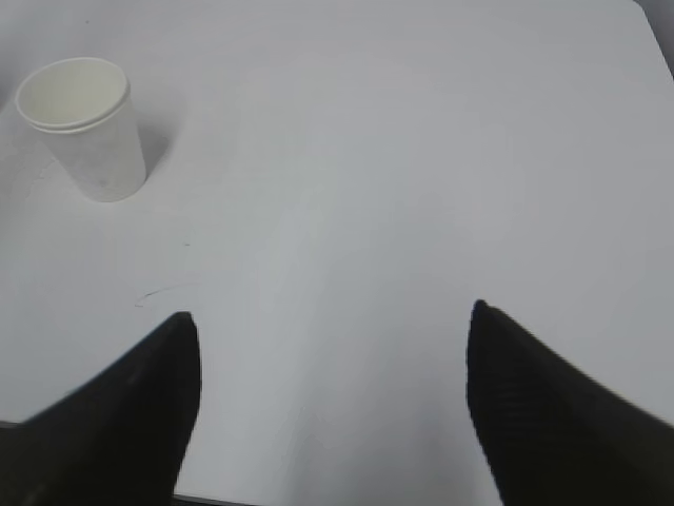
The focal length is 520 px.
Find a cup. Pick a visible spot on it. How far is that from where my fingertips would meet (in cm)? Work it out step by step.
Where the fingertips would meet: pixel (334, 342), depth ≈ 12.1 cm
Cup: pixel (86, 127), depth ≈ 34.9 cm
Forward = object depth - fingertip depth = 34.9 - 12.1 = 22.8 cm
Right of the fingertips ≈ -16.8 cm
Down from the fingertips ≈ -9.7 cm
Total distance = sqrt(forward^2 + right^2 + down^2) = sqrt(22.8^2 + (-16.8)^2 + (-9.7)^2) = 29.9 cm
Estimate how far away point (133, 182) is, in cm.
41.1
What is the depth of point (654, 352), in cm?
35.1
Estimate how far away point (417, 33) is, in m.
0.567
